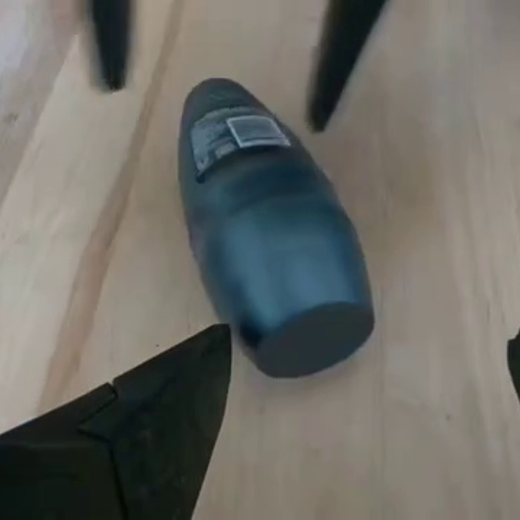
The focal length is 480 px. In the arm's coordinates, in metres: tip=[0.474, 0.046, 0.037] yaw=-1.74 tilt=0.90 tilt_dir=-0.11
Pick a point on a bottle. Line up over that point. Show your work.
Bottle: pixel (278, 275)
Where the gripper would land: (367, 380)
Gap right in the image ≈ -0.019 m
Gap up in the image ≈ 0.013 m
Image right, in the arm's axes = (cos(yaw), sin(yaw)) = (cos(-1.74), sin(-1.74)) = (-0.168, -0.986)
Image up, in the arm's axes = (-sin(yaw), cos(yaw)) = (0.986, -0.168)
Move = gap right × image right + gap up × image up = -0.019 × (-0.168, -0.986) + 0.013 × (0.986, -0.168) = (0.016, 0.017) m
Goal = tip + move = (0.474, 0.046) + (0.016, 0.017) = (0.490, 0.063) m
Length of the move = √(0.016² + 0.017²) = 0.023 m
Lined up before the move (within 0.02 m)? 0.023 ≥ 0.02, so no
